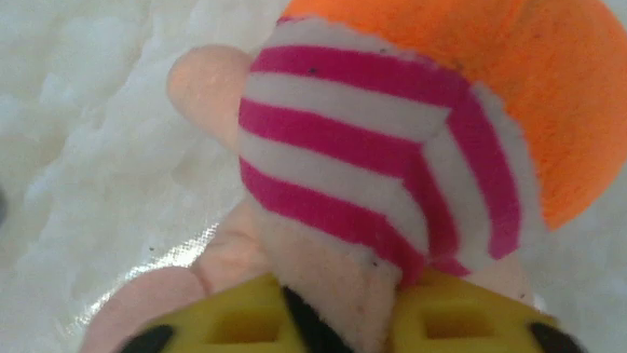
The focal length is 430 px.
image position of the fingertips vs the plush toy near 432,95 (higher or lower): lower
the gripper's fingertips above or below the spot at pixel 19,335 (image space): above
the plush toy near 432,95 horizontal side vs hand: right
